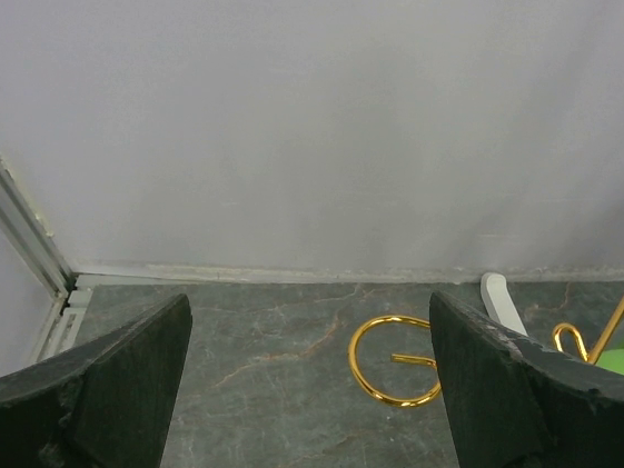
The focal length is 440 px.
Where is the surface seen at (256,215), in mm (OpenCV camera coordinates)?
(-69, -23, 546)

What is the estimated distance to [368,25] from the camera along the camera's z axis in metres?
0.377

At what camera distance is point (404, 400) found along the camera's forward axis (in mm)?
497

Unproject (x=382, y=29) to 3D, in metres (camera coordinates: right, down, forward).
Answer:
(0.061, -0.178, 0.380)

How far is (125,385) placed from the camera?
96mm

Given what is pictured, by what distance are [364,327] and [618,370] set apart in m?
0.299

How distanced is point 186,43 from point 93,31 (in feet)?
0.271

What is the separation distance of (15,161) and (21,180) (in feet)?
0.097

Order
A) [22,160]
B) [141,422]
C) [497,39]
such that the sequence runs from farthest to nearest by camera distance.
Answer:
[22,160] → [497,39] → [141,422]

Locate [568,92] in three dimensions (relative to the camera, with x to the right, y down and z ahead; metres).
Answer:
(0.247, -0.136, 0.415)

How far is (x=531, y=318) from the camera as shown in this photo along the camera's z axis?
0.576 meters

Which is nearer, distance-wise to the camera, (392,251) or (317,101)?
(317,101)

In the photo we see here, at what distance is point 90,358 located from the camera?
90mm

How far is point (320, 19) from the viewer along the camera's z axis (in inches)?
14.79

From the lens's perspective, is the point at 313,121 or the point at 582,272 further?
the point at 582,272

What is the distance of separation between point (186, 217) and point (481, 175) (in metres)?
0.359

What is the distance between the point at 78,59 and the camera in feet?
1.348

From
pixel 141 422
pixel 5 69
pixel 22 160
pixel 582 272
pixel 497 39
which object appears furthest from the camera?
pixel 582 272

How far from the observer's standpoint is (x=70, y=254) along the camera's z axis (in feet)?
2.044

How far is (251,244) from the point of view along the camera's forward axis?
0.586m

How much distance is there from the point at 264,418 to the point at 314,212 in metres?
0.248

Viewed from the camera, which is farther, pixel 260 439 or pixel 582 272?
pixel 582 272
